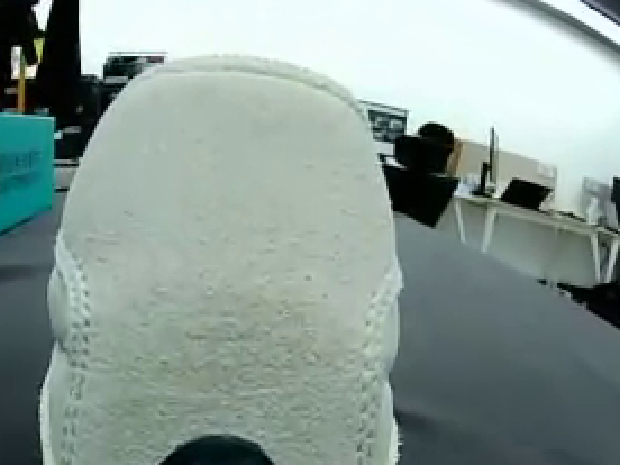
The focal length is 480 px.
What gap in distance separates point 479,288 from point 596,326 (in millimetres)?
134

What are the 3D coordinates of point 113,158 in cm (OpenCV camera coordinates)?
(-3.3, -1.4, 7.6)

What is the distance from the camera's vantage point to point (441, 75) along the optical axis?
3.34 meters

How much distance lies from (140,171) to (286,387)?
0.04 meters

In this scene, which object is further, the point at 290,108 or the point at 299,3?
the point at 299,3

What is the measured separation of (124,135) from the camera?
0.253 ft

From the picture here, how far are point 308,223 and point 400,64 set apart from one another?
3.49 metres

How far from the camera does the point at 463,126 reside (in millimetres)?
3457

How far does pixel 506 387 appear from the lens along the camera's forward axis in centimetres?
24.9

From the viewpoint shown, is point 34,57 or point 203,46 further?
point 203,46

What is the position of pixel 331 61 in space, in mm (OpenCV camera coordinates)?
(188, -1191, 3171)

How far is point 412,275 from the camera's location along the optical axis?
482mm

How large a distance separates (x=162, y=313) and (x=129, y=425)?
0.02 m

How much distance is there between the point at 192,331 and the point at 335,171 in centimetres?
3.7

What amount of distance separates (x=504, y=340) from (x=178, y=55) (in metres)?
3.08

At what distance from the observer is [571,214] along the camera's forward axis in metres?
3.62

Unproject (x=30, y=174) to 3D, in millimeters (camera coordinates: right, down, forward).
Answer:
(-351, -90, 534)

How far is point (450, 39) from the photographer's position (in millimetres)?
3306

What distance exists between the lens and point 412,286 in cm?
43.8

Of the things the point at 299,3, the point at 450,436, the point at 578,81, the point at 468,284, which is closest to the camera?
the point at 450,436

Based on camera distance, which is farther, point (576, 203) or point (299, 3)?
point (576, 203)

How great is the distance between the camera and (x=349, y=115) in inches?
3.48

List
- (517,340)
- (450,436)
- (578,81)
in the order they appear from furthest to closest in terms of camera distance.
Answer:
1. (578,81)
2. (517,340)
3. (450,436)
